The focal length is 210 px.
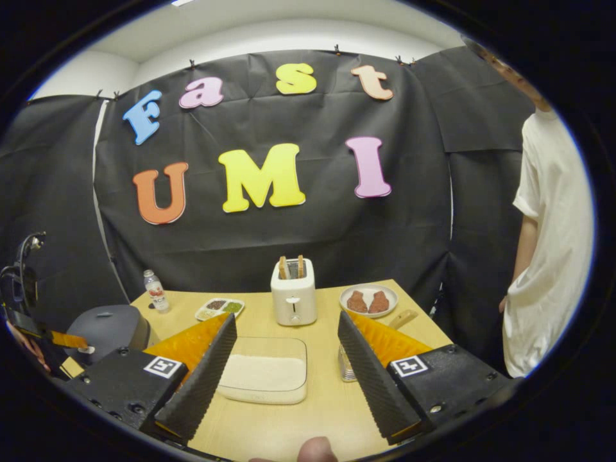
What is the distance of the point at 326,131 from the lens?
822 mm

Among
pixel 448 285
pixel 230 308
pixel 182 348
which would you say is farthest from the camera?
pixel 448 285

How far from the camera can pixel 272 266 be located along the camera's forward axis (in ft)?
2.860

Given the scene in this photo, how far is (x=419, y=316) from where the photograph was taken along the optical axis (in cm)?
52.1

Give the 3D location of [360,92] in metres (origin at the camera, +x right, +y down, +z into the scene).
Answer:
(0.297, -0.799, 0.797)

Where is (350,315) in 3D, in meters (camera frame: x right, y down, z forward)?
(0.031, 0.067, 0.134)

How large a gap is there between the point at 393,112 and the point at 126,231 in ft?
4.899

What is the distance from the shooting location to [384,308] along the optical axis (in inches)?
22.80

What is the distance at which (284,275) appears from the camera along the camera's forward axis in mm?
597

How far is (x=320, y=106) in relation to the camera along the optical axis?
80.0cm

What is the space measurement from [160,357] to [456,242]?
3.831ft

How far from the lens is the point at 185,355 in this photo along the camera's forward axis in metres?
0.070

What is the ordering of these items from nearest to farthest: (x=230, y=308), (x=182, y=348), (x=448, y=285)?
(x=182, y=348) < (x=230, y=308) < (x=448, y=285)

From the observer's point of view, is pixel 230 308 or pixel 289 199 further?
pixel 289 199

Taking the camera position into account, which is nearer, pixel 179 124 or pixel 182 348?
pixel 182 348

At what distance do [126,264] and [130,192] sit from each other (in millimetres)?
430

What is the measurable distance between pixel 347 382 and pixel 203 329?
1.298 feet

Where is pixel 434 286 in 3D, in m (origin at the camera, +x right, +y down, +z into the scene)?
(0.718, 0.340, 0.960)

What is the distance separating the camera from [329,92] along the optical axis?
31.05 inches

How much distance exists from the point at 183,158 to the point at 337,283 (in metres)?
0.960

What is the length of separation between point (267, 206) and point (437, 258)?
2.983 ft

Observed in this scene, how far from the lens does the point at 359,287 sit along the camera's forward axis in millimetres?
731

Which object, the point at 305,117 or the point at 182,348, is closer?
the point at 182,348
